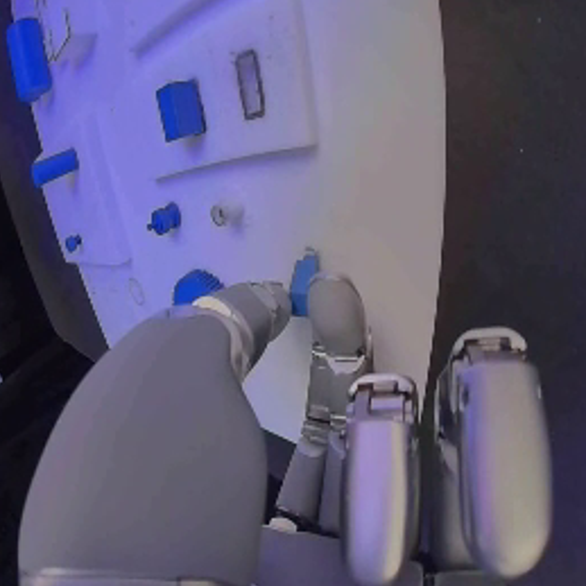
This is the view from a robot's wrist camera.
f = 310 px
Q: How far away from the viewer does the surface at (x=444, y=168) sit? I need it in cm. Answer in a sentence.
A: The range from the camera to the surface at (x=444, y=168) is 10.8 cm.
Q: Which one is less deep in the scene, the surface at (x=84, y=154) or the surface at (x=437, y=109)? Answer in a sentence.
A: Depth-wise, of the surface at (x=84, y=154) and the surface at (x=437, y=109), the nearer is the surface at (x=437, y=109).
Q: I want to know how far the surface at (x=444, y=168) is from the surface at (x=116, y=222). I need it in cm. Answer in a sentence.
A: Taking depth into account, the surface at (x=444, y=168) and the surface at (x=116, y=222) are 23.2 cm apart.
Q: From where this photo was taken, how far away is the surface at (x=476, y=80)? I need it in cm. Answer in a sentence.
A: Relative to the camera, the surface at (x=476, y=80) sits at a depth of 9.1 cm.
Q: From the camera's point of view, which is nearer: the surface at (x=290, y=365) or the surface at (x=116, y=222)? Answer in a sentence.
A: The nearer to the camera, of the surface at (x=290, y=365) and the surface at (x=116, y=222), is the surface at (x=290, y=365).
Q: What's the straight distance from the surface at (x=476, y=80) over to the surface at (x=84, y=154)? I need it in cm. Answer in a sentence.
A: The real-world distance between the surface at (x=476, y=80) and the surface at (x=84, y=154) is approximately 25.3 cm.
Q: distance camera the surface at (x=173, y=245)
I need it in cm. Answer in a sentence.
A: As far as I can tell, the surface at (x=173, y=245) is 20.8 cm from the camera.
